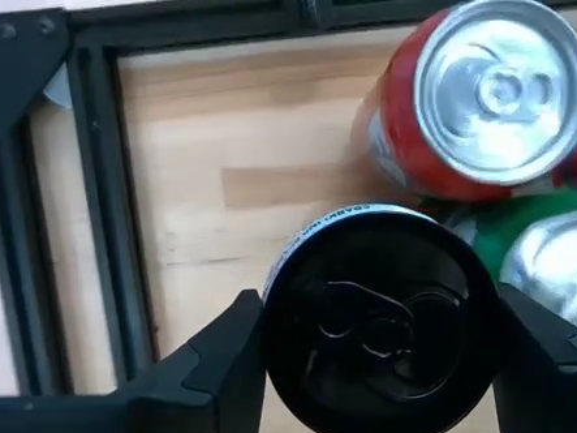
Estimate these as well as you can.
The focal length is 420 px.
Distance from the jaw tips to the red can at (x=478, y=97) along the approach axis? The red can at (x=478, y=97): 4.9 cm.
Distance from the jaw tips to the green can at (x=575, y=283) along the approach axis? The green can at (x=575, y=283): 2.7 cm.
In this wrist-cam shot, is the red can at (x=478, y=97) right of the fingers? yes
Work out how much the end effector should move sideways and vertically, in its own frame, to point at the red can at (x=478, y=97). Move 4.3 cm right and 5.2 cm up.
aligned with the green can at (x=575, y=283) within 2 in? no
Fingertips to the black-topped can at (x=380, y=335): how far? Something like 1.7 cm.
